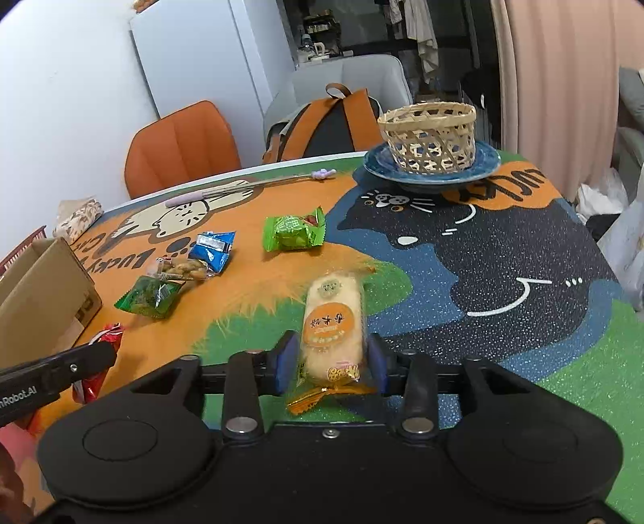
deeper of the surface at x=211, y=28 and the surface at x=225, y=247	surface at x=211, y=28
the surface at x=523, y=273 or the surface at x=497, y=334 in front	surface at x=497, y=334
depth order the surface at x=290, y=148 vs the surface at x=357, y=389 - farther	surface at x=290, y=148
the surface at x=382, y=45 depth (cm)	242.4
